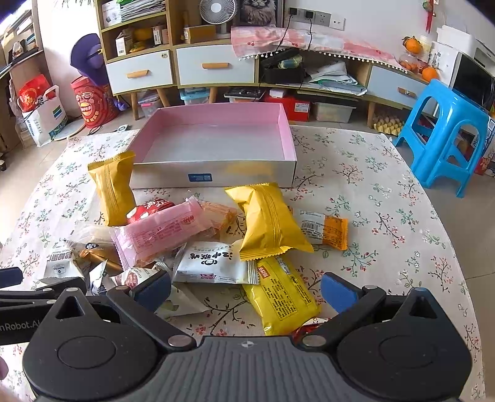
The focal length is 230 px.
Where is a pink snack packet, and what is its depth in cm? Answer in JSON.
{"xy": [145, 239], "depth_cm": 20.0}
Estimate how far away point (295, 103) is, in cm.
101.0
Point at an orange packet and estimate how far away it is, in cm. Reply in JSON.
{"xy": [320, 228], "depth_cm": 25.7}
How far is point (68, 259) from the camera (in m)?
0.193
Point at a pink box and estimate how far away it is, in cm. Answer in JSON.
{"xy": [215, 144], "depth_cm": 38.4}
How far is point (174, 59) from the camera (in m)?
0.842
